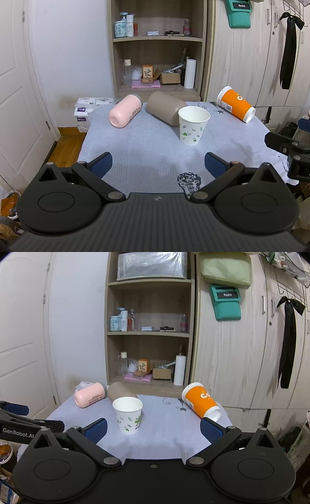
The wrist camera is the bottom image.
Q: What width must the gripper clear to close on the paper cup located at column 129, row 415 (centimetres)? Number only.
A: 6.7
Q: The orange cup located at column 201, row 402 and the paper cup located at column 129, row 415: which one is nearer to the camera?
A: paper cup
